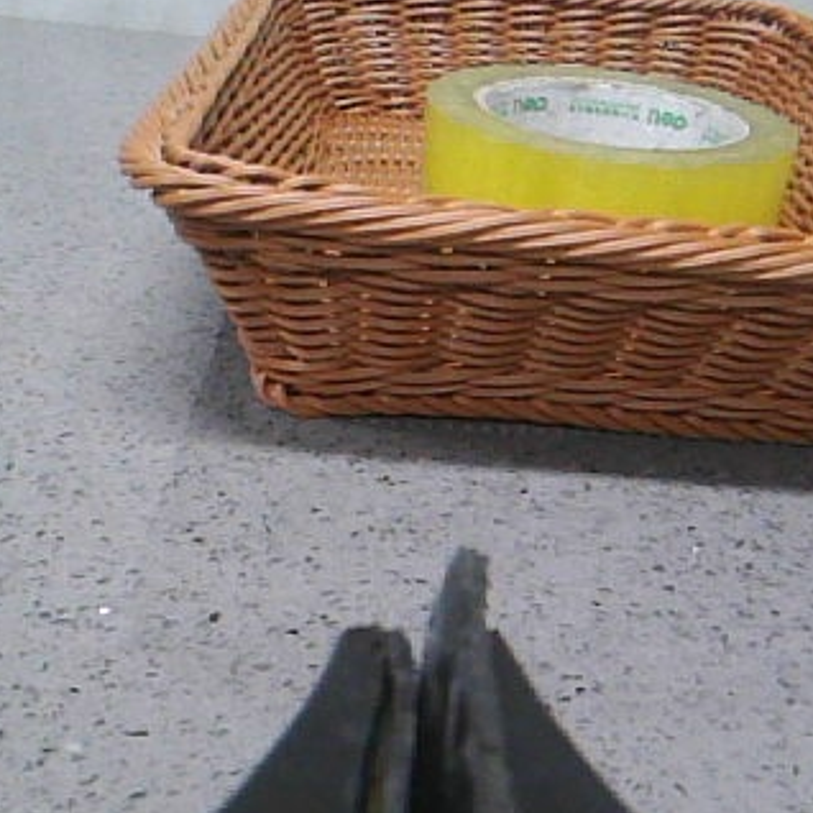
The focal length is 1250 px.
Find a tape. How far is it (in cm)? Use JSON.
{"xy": [520, 134], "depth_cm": 34.9}
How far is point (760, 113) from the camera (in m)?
0.395
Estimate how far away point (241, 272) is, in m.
0.291
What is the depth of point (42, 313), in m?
0.369
